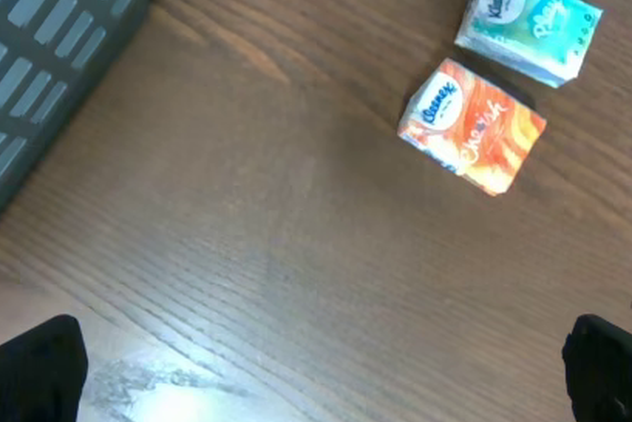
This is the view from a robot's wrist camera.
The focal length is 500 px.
<question>Measure how far the orange pack located at (465, 122) and the small teal-green packet located at (527, 27) are from each other.
(A) 135 mm (B) 72 mm (C) 38 mm (D) 20 mm</question>
<answer>B</answer>
<question>Wider than 40 mm? I mean the orange pack located at (465, 122).
(A) Yes (B) No</question>
<answer>A</answer>
